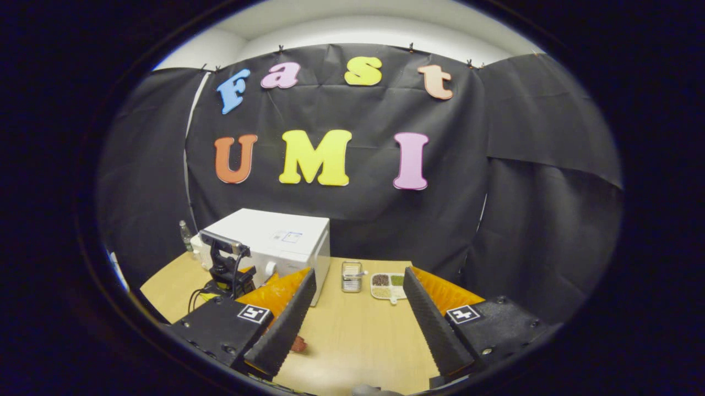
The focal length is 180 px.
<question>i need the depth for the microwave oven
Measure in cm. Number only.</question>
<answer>46.7</answer>
